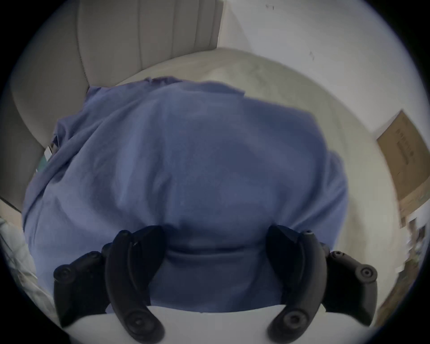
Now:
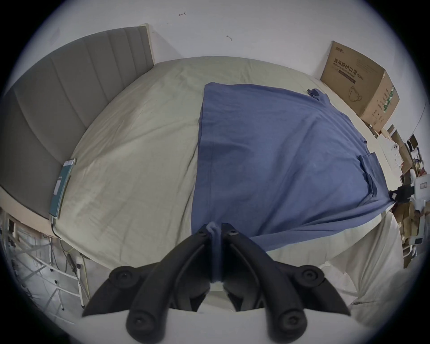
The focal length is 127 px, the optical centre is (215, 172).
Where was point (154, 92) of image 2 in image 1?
[216, 81]
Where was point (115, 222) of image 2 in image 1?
out of view
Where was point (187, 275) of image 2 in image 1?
on the gripper
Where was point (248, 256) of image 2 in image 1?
on the gripper
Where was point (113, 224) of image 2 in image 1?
out of view
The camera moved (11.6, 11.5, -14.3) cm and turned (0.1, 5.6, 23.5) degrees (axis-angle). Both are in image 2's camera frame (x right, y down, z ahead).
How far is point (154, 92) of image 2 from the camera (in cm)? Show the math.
In image 1: (216, 81)
Lens distortion: too large to triangulate
Depth ≈ 34.0 cm
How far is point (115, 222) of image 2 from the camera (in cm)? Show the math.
In image 1: out of view, so can't triangulate
Depth ≈ 14.1 cm
